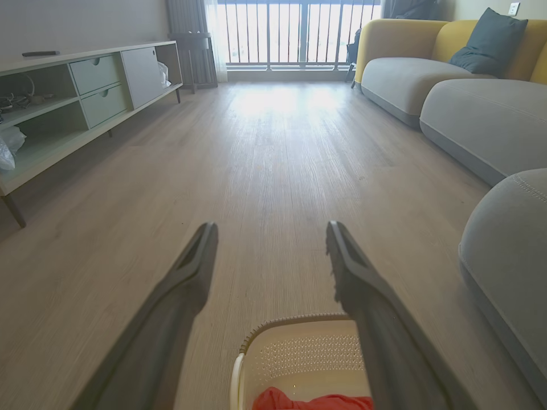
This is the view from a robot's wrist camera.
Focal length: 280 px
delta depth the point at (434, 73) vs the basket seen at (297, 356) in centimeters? Just about 104.5 cm.
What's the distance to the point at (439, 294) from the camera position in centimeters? It's 69.9 cm away.
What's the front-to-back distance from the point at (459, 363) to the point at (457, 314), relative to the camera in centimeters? Approximately 9.7 cm.
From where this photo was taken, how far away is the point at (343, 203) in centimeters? Depth: 106.2 cm.
